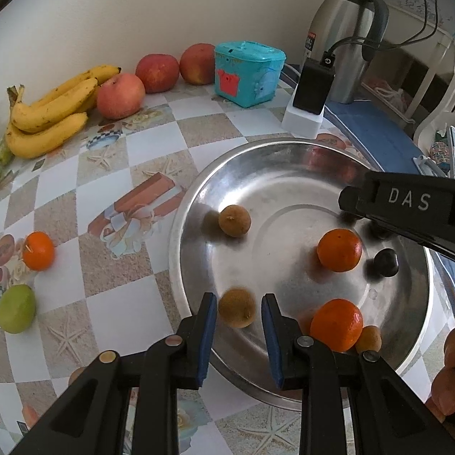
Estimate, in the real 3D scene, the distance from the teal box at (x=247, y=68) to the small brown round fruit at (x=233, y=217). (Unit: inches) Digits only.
8.0
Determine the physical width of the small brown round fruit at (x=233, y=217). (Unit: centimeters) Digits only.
2.4
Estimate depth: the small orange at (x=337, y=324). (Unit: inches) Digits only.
5.0
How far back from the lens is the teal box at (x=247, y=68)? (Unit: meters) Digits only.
0.212
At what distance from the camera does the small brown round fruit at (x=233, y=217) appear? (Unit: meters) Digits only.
0.167
